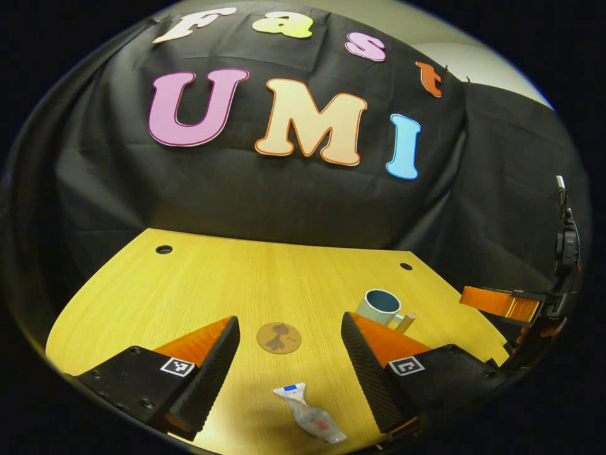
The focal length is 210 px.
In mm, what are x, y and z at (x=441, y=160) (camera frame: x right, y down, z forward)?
(613, -335, 692)

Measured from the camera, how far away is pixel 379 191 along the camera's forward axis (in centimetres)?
68.9

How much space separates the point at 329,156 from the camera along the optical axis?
60.6 centimetres

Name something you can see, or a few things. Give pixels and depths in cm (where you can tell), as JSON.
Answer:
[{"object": "coaster", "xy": [278, 337], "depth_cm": 30.0}, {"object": "desk", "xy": [203, 284], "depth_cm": 39.4}, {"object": "cup", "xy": [379, 306]}, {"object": "toothpaste", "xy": [310, 416]}]

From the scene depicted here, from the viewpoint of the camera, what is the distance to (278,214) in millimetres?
653

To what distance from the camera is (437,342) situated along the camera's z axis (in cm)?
31.5

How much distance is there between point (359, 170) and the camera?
645 millimetres

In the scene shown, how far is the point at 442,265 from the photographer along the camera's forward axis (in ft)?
2.66

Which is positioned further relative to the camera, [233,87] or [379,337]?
[233,87]

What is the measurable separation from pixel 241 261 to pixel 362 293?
0.34m

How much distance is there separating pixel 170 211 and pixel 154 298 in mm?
366

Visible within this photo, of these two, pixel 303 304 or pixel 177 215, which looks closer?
pixel 303 304

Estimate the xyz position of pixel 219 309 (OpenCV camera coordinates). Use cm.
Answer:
(-16.1, 18.0, 33.9)

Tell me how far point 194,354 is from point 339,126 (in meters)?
0.69

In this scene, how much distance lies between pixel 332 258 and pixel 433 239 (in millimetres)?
549

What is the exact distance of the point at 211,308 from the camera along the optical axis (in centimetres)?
33.6

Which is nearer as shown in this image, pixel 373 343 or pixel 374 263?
pixel 373 343

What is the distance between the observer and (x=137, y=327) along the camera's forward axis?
0.22 meters
